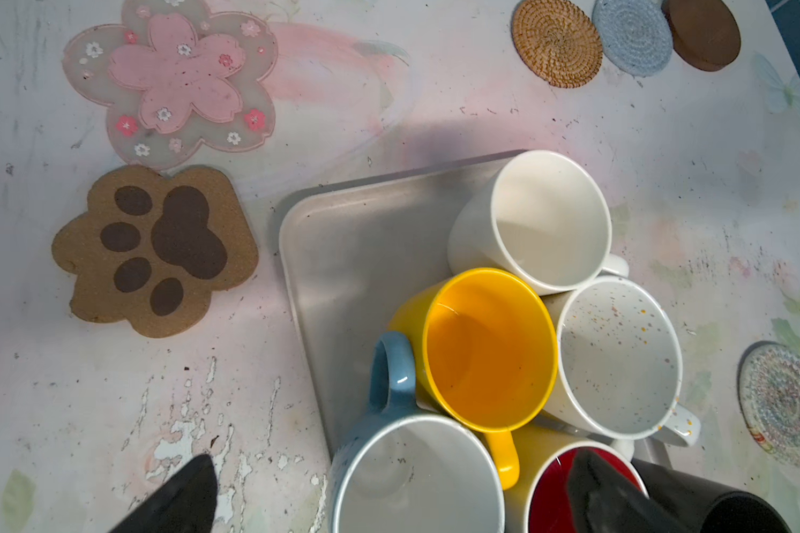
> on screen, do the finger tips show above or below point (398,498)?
The finger tips appear above point (398,498) in the picture.
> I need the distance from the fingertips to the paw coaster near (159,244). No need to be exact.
About 24 cm from the paw coaster near (159,244).
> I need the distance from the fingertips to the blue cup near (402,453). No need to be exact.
About 18 cm from the blue cup near (402,453).
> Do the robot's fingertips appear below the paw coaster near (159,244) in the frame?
Yes.
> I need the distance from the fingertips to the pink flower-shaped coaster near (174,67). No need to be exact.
About 32 cm from the pink flower-shaped coaster near (174,67).
